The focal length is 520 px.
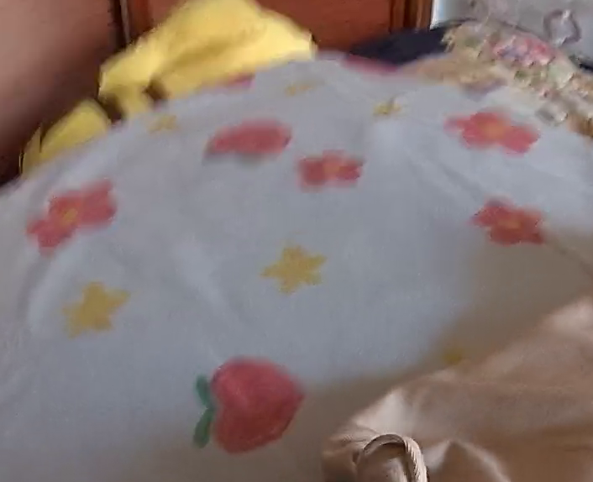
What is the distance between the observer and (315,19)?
105.4cm

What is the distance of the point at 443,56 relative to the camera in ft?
3.315

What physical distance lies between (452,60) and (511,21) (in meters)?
1.148

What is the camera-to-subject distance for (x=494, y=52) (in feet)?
3.527

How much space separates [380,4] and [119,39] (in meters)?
0.641

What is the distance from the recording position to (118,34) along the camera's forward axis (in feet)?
2.624

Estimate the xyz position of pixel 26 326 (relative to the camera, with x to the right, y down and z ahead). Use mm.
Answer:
(-108, 27, 185)

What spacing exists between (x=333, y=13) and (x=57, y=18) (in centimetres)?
59.5

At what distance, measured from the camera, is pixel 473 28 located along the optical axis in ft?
3.790

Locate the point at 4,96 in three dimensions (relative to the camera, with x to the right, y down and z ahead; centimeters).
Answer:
(-46.0, -25.3, 70.4)

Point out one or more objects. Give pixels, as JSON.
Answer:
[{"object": "sheet", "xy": [122, 325]}]

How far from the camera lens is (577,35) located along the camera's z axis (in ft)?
5.481

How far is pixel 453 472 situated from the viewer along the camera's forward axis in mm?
117

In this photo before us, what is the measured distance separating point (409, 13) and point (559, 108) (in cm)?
51.0

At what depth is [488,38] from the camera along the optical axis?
3.700ft
